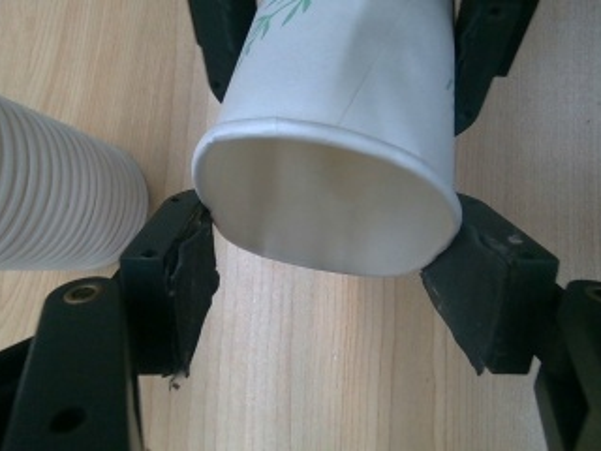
Question: Say whether the single paper cup at (339, 141) is located less than 4 cm from the camera that shot this. Answer yes or no.
Answer: No.

Question: Between the single paper cup at (339, 141) and point (141, 173), what's the distance? Tell me briefly.
Answer: 18.6 cm or so.

Question: Looking at this photo, is point (141, 173) farther from the camera than point (549, 145)? Answer yes or no.
Answer: Yes.

Question: Looking at this photo, what's the depth of point (498, 119)? Answer in a sentence.
Answer: It's about 18.9 cm away.

Question: From where this photo was taken, how far away is point (184, 77)? Answer in a sentence.
Answer: The camera is 22.7 cm from point (184, 77).

Question: Work out which of point (513, 130) and point (132, 155) is closer to the camera. Tell me briefly.
Answer: Going with point (513, 130).

